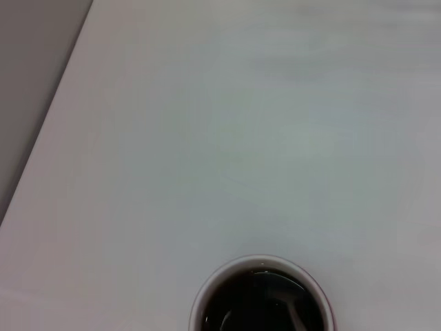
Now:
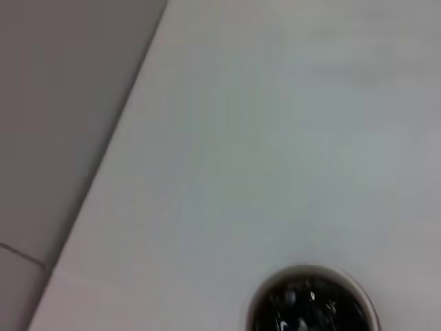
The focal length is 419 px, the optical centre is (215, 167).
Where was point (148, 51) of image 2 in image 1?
[72, 37]
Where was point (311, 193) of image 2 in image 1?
[254, 184]
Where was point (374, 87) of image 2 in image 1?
[311, 73]
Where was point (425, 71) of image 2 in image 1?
[359, 55]
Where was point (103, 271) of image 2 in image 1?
[36, 283]
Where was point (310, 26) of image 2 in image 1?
[244, 10]
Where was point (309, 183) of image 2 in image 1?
[252, 174]
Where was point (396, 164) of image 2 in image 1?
[336, 150]
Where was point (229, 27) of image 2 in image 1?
[159, 10]
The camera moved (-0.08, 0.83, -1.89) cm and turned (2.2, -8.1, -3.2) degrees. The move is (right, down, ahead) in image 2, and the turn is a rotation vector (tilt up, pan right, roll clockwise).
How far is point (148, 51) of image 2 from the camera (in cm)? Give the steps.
Same point in image 1: (72, 37)
Lens distortion: small
Corrected for the turn = (72, 37) rotated by (-2.2, 8.1, 3.2) degrees = (143, 53)
Shift in x = 143 - 148 = -5 px, too small to triangulate
Depth by eye ~ 50.2 cm
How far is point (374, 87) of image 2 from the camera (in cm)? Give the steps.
Same point in image 1: (311, 73)
Lens distortion: small
Corrected for the turn = (311, 73) rotated by (-2.2, 8.1, 3.2) degrees = (380, 93)
Shift in x = 380 - 374 = 6 px, too small to triangulate
Depth by eye ~ 40.3 cm
